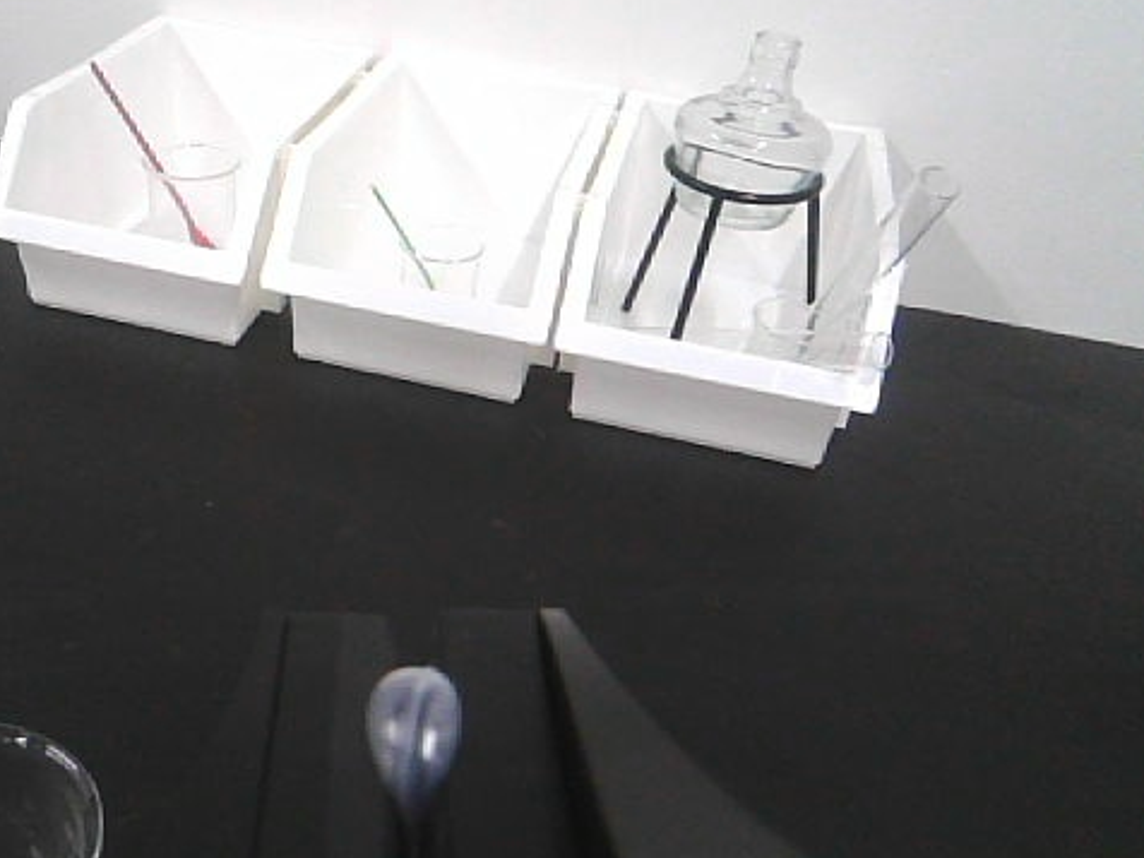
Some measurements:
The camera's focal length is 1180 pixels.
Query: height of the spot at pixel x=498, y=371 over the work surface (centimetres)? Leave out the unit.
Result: 2.0
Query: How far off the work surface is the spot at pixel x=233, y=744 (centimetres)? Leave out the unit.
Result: 27.7
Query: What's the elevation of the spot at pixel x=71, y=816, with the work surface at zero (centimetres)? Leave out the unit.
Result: 8.7
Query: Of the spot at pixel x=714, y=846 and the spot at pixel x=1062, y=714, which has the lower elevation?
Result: spot at pixel x=1062, y=714
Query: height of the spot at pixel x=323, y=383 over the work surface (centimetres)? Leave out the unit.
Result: 0.0
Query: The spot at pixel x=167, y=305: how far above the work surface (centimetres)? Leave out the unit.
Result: 2.0
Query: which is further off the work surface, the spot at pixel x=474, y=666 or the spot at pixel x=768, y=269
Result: spot at pixel x=474, y=666
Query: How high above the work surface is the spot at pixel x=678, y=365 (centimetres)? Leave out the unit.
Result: 5.7
